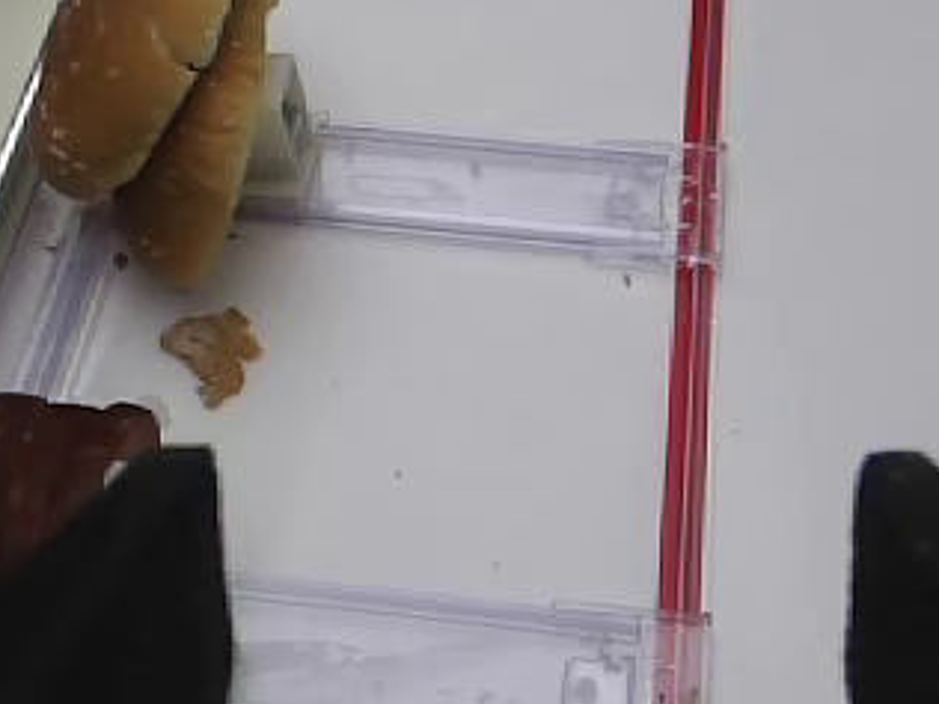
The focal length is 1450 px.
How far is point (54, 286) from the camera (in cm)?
38.6
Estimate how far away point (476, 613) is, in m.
0.335
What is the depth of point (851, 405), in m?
0.367
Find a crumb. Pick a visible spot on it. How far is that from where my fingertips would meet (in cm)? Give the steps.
Where the fingertips would meet: pixel (537, 561), depth ≈ 11.9 cm
Crumb: pixel (212, 340), depth ≈ 37.5 cm
Ahead = object depth - fingertip depth = 37.5 - 11.9 = 25.6 cm
Right of the fingertips ≈ -8.4 cm
Down from the fingertips ≈ 1.3 cm
Distance = √(ahead² + right² + down²) = √(25.6² + (-8.4)² + 1.3²) = 27.0 cm
